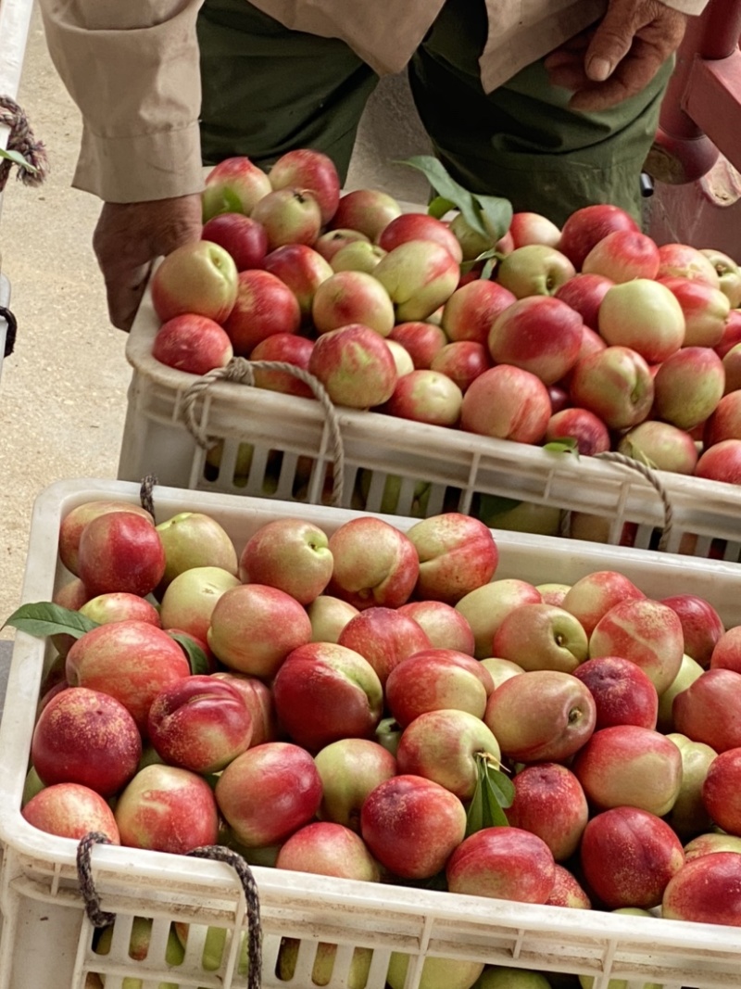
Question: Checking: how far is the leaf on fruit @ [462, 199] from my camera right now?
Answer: around 5.1 feet

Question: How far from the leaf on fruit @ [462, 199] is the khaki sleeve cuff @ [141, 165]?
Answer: around 0.8 feet

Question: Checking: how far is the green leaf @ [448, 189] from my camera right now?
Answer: around 5.1 feet

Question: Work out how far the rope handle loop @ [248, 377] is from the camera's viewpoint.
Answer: around 4.4 feet

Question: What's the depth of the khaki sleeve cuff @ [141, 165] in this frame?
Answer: around 4.7 feet

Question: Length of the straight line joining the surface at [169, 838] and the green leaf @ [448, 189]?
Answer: around 2.1 feet

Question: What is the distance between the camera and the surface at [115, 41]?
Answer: around 4.6 feet

